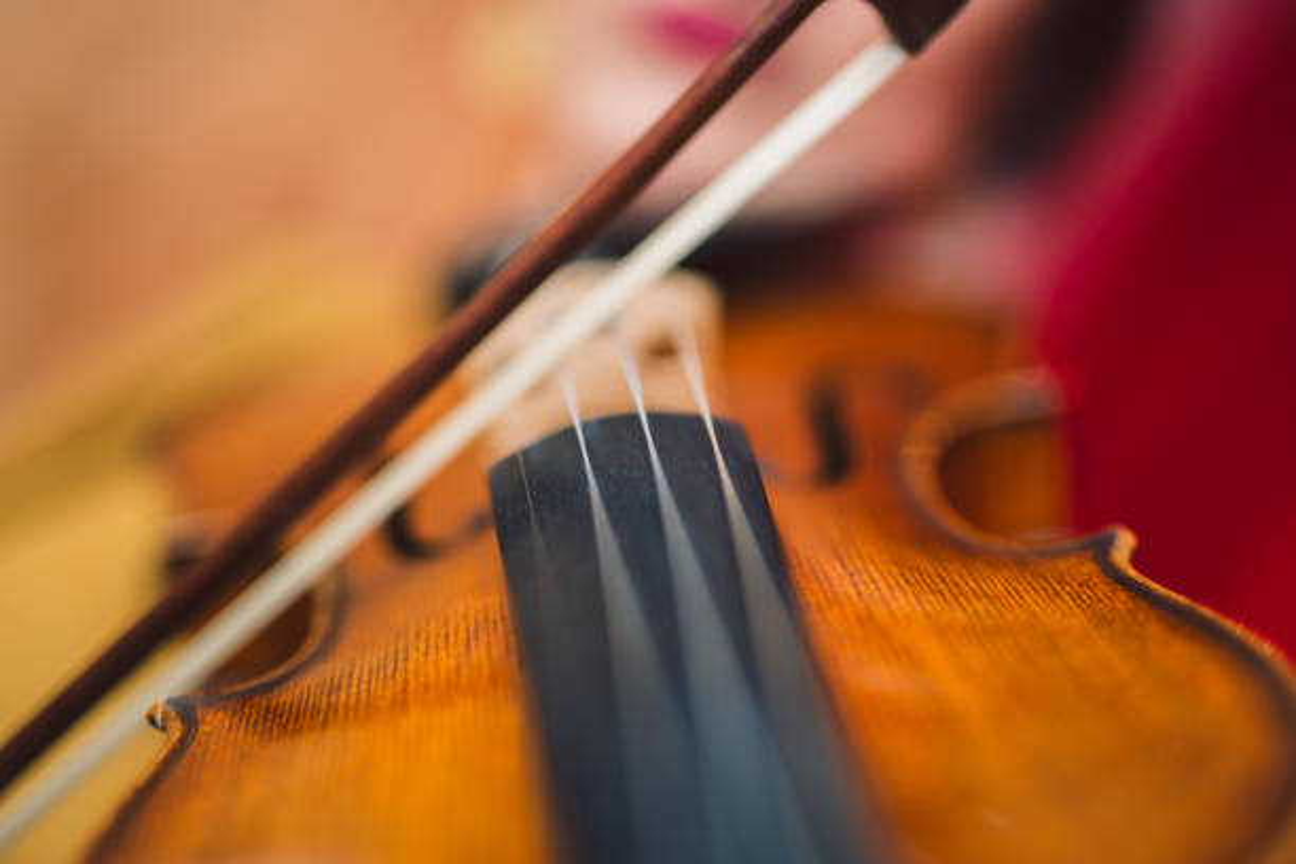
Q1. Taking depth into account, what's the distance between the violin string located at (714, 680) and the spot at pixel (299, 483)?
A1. ~0.094m

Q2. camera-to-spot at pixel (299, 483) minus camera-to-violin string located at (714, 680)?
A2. ~0.054m

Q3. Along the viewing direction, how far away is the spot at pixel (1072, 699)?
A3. ~0.191m

